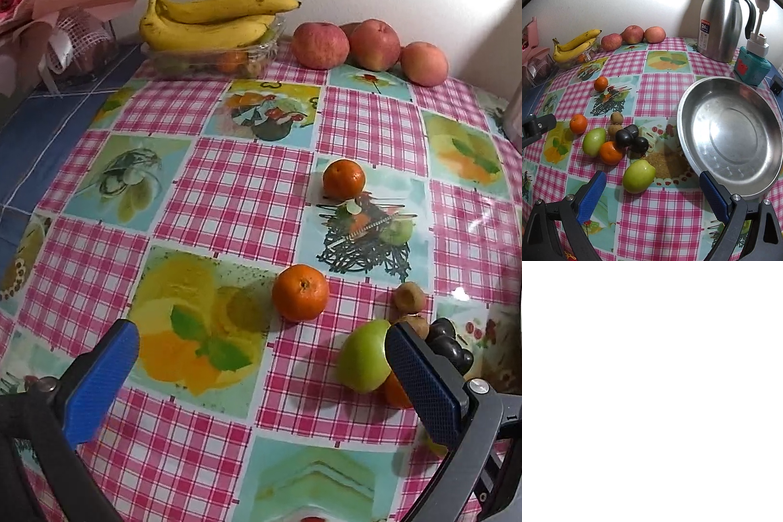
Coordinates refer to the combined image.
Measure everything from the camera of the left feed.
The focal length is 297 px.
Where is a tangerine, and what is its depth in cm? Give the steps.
Pixel: (300, 292)
Opposite edges: (271, 293), (329, 293)
Size in the image = 329 - 271 = 58 px
Physical size ~ 4.0 cm
Depth = focal length * physical size / size in the image = 297 * 4.0 / 58 = 20.5 cm
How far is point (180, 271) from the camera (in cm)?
23.5
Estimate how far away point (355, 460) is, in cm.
15.9
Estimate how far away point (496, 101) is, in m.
0.342
